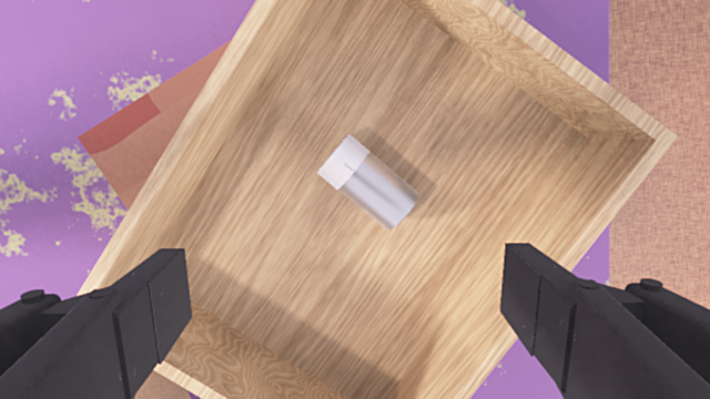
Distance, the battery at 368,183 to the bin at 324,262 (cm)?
7.6cm.
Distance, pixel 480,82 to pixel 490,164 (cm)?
5.6cm.
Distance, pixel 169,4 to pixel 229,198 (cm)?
13.4cm.
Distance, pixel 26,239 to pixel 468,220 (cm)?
31.8cm.
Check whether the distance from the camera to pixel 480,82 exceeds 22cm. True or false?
True.
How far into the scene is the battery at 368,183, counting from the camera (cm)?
27.4cm.
